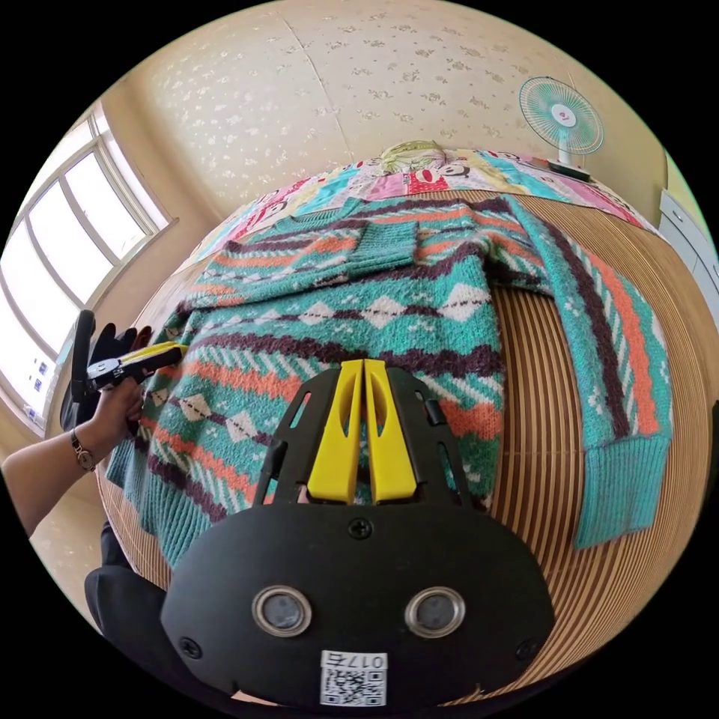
The 3D distance between the spot at 404,463 and the spot at 264,184 comes to 1914 mm.
In camera coordinates, the spot at 404,463 has a depth of 67 mm.
Looking at the spot at 358,541 and the spot at 204,341, the one further back is the spot at 204,341.
distance from the spot at 369,273 to the spot at 446,325 is roughly 129 mm
The distance separating the spot at 358,541 and the spot at 204,341 is roughly 358 mm.
From where the picture was taken, the spot at 369,273 is about 264 mm away.
The camera is separated from the spot at 446,325 by 195 mm.
The distance from the camera to the spot at 264,184 is 1153 mm.
